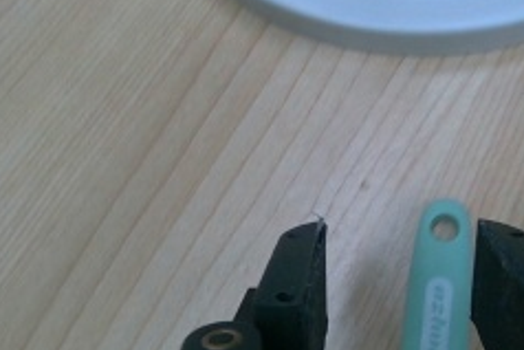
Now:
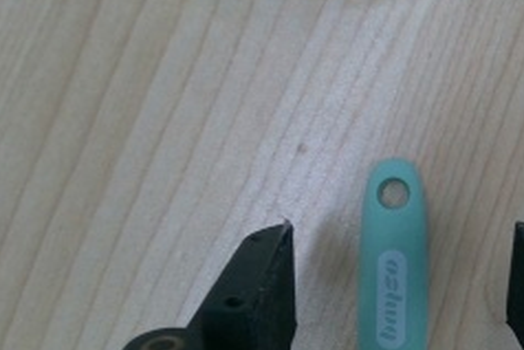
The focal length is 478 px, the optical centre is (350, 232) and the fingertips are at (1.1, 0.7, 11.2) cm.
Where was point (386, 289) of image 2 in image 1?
[432, 313]
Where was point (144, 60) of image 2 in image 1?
[238, 102]
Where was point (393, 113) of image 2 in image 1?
[447, 162]
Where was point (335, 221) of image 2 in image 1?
[389, 251]
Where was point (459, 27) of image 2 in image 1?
[508, 97]
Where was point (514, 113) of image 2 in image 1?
out of view
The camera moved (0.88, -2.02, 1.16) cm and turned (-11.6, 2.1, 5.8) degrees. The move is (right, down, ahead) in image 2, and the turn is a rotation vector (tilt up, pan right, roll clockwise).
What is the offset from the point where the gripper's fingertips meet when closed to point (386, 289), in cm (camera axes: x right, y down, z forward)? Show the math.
In image 1: (432, 313)
Lens distortion: small
With the camera's turn undone = (432, 313) rotated by (11.6, -2.1, -5.8) degrees = (416, 208)
Parallax in y = 208 - 289 = -81 px
Pixels from centre = 208 - 232 = -24 px
Depth = (focal length * move down - pixels from centre * move ahead) / parallax = (478 * (-2.02) - (-24) * 1.16) / (-81) = (-965.56 - (-27.84)) / (-81) = -937.72 / (-81) = 11.6 cm
Right of the camera = (x - centre x) * depth / focal length = (386 - 350) * 11.6 / 478 = 0.9 cm
Down from the camera = (y - centre y) * depth / focal length = (289 - 232) * 11.6 / 478 = 1.4 cm
From the fingertips = (right, down, depth) - fingertips = (0.9, 1.4, 11.6) - (1.1, 0.7, 11.2) = (-0.2, 0.7, 0.4) cm
Between the fingers? yes
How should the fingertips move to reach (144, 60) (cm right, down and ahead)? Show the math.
In image 1: (238, 102)
Lens distortion: small
With the camera's turn undone = (238, 102) rotated by (11.6, -2.1, -5.8) degrees = (191, 3)
Parallax in y = 3 - 60 = -57 px
Pixels from centre = 3 - 232 = -229 px
Depth = (focal length * move down - pixels from centre * move ahead) / parallax = (478 * (-2.02) - (-229) * 1.16) / (-57) = (-965.56 - (-265.64)) / (-57) = -699.92 / (-57) = 12.3 cm
Right of the camera = (x - centre x) * depth / focal length = (144 - 350) * 12.3 / 478 = -5.3 cm
Down from the camera = (y - centre y) * depth / focal length = (60 - 232) * 12.3 / 478 = -4.4 cm
From the fingertips = (right, down, depth) - fingertips = (-5.3, -4.4, 12.3) - (1.1, 0.7, 11.2) = (-6.4, -5.1, 1.1) cm
Between the fingers? no
